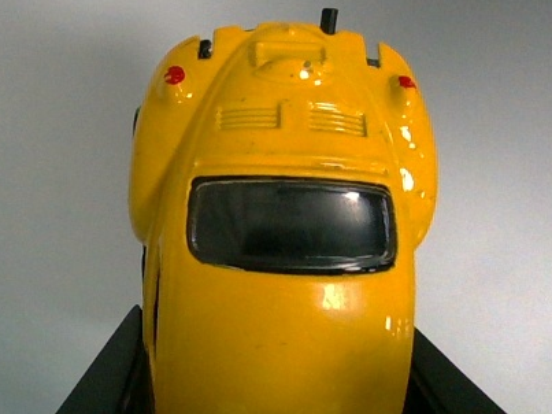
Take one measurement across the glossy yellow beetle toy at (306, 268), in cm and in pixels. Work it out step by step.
Real size ≈ 3.7 cm
Edges: (143, 268), (415, 268)
Size in pixels = 415 - 143 = 272 px
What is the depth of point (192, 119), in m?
0.075
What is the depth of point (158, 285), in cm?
7.3
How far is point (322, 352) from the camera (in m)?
0.068
